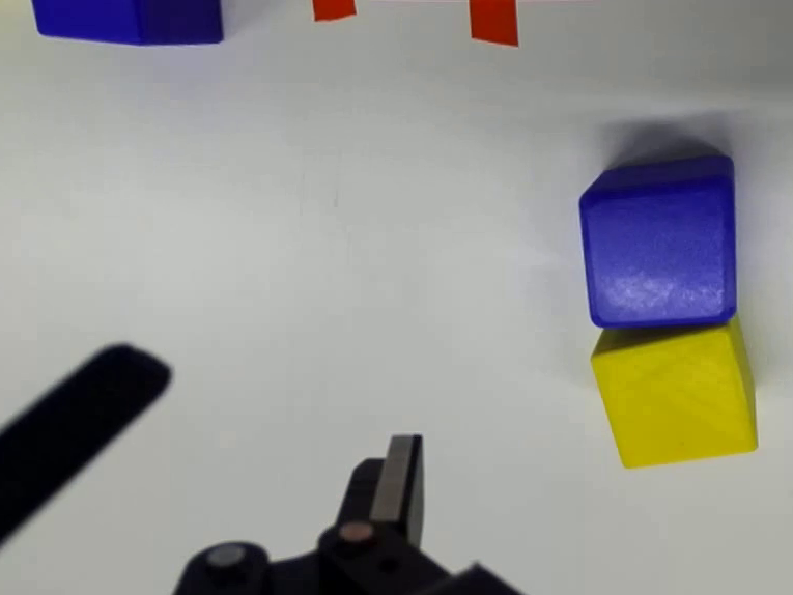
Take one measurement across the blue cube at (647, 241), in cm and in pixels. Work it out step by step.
True size ≈ 4.8 cm
Endpoints: (584, 244), (734, 239)
Apparent size = sqrt((734 - 584)^2 + (244 - 239)^2) = 150 px
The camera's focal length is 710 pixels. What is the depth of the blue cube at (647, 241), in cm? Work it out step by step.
Distance = focal length * true size / apparent size = 710 * 4.8 / 150 = 22.7 cm
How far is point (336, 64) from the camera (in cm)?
29.6
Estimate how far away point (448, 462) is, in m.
0.361
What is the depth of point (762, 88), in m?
0.251
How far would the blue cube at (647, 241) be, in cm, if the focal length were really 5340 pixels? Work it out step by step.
Distance = focal length * true size / apparent size = 5340 * 4.8 / 150 = 170.9 cm
